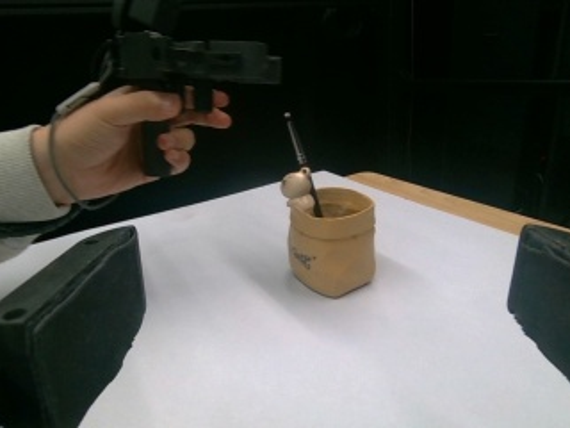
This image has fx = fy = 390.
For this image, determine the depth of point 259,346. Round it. 0.29 meters
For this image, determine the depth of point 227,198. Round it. 0.60 meters
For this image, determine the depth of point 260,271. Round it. 0.39 meters
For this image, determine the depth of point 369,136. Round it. 1.55 meters
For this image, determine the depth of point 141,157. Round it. 0.33 meters
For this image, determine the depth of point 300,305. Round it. 0.33 meters
